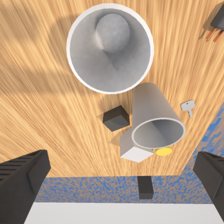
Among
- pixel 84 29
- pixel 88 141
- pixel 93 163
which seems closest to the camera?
pixel 84 29

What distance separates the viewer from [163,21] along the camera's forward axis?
178mm

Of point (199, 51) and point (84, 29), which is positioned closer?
point (84, 29)

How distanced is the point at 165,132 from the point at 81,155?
345 millimetres

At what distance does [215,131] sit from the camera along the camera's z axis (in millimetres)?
1333

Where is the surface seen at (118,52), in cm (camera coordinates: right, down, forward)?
(1.0, -9.7, 20.4)

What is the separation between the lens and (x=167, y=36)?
190 millimetres

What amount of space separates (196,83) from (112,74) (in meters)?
0.180

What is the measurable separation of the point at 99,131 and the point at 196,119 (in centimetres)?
25.3

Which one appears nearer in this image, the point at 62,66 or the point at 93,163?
the point at 62,66

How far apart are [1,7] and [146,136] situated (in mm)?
293

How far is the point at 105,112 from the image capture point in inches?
11.98

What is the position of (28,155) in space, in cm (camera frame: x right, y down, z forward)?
(-5.4, 2.8, 8.1)

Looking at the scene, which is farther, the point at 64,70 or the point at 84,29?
the point at 64,70

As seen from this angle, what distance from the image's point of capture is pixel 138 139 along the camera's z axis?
21.2 centimetres

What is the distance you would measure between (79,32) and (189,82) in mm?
220

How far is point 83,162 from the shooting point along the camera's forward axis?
50.6 cm

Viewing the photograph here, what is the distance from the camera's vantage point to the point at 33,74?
242 mm

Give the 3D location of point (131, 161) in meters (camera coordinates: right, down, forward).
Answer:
(0.076, 0.194, 0.487)

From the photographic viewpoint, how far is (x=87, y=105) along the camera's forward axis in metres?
0.293

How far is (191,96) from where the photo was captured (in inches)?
10.43

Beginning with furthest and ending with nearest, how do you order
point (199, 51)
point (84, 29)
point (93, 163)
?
point (93, 163) → point (199, 51) → point (84, 29)

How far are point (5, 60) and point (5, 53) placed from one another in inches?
0.60
